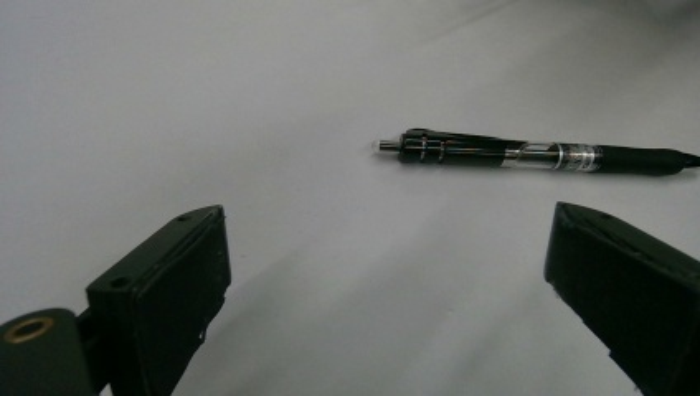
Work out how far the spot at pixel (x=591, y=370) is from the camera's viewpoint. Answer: Roughly 0.113 m.
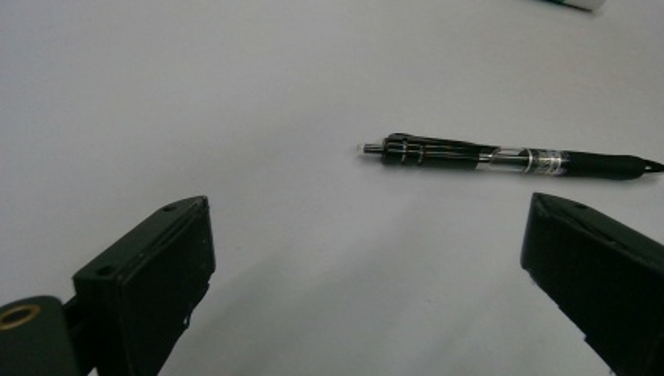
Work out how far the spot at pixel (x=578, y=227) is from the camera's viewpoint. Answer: Roughly 0.072 m.
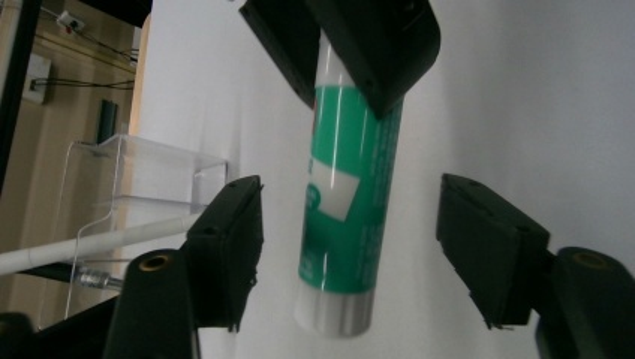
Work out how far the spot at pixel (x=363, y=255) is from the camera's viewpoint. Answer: Roughly 0.091 m.
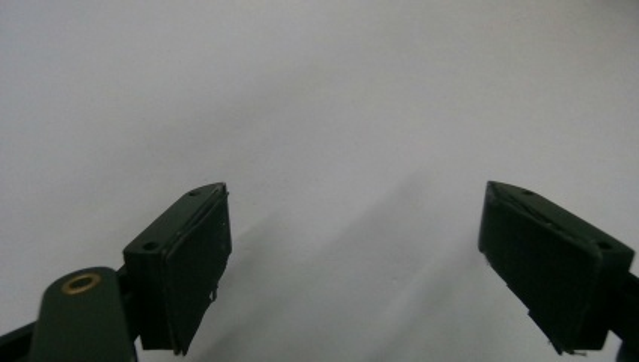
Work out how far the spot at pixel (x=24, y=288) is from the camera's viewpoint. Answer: Roughly 0.109 m.
